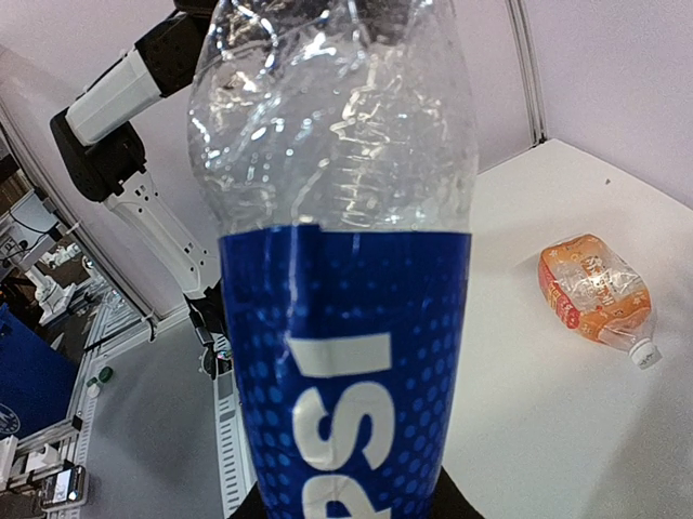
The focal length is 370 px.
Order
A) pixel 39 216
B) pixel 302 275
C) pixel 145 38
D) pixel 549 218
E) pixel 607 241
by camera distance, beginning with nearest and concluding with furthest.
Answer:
pixel 302 275, pixel 145 38, pixel 607 241, pixel 549 218, pixel 39 216

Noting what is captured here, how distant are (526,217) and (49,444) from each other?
1108mm

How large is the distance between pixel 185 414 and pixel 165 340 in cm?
23.5

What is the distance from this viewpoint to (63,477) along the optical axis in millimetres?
457

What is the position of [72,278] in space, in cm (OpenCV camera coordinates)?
(-99.8, 7.3, 107.7)

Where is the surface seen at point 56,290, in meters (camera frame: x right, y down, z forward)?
(-1.037, 0.114, 1.029)

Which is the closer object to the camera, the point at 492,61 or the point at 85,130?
the point at 85,130

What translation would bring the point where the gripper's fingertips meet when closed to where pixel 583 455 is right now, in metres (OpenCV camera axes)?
(0.243, 0.152, 0.198)

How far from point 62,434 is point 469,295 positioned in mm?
876

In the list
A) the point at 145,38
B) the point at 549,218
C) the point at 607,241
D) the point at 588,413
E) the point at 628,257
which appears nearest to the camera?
the point at 145,38

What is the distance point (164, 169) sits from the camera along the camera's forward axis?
63.2 centimetres

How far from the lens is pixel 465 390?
1.346 feet

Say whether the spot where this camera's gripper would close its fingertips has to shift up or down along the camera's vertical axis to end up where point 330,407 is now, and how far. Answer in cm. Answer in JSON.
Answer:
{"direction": "up", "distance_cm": 3.3}

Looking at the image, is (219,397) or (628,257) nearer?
(628,257)

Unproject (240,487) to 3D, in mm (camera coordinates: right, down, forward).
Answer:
(-141, 301, 408)

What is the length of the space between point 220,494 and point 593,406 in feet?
1.567

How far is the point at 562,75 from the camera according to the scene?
62.8cm

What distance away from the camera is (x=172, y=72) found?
0.804 feet

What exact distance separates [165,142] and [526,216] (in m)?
0.669

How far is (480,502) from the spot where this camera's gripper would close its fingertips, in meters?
0.318

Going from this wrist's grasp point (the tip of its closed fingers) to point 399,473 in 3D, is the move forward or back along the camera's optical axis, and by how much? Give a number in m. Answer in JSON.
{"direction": "back", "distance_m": 0.044}

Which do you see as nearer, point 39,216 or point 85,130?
point 85,130

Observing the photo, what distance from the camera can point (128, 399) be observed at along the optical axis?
61.3 centimetres

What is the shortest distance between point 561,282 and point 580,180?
0.333 meters

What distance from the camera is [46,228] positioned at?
63.8cm

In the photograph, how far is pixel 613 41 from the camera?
45.3 cm

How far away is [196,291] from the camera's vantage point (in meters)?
0.499
